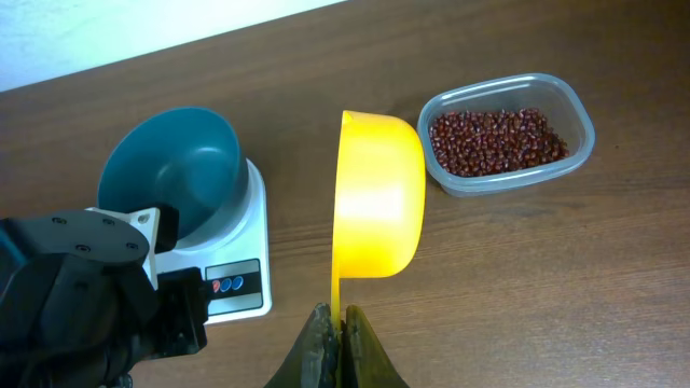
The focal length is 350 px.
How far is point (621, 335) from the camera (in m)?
0.32
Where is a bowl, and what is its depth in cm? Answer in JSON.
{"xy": [528, 91], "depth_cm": 37.8}
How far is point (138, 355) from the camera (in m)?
0.25
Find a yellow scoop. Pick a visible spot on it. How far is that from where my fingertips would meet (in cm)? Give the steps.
Where the fingertips would meet: at (341, 321), depth ≈ 9.5 cm
Yellow scoop: at (380, 178), depth ≈ 10.2 cm
Ahead = object depth - fingertip depth = 10.2 - 9.5 = 0.7 cm
Right of the fingertips ≈ 1.1 cm
Down from the fingertips ≈ -3.9 cm
Distance = √(ahead² + right² + down²) = √(0.7² + 1.1² + (-3.9)²) = 4.1 cm
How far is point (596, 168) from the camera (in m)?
0.39
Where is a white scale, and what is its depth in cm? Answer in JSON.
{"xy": [231, 257], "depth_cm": 40.8}
